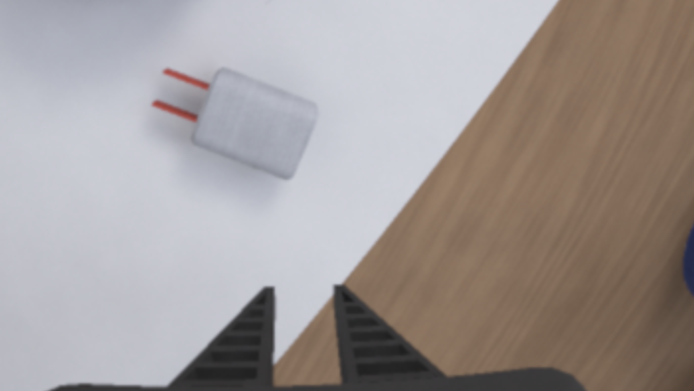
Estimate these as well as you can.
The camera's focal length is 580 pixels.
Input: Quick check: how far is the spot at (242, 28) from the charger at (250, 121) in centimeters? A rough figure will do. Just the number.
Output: 4
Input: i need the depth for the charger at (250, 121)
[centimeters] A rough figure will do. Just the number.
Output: 20
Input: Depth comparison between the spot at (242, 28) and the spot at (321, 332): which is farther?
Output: spot at (321, 332)
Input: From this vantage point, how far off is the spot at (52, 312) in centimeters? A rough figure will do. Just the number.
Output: 24
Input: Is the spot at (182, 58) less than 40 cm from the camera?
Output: Yes.
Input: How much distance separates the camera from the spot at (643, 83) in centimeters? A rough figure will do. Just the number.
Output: 23
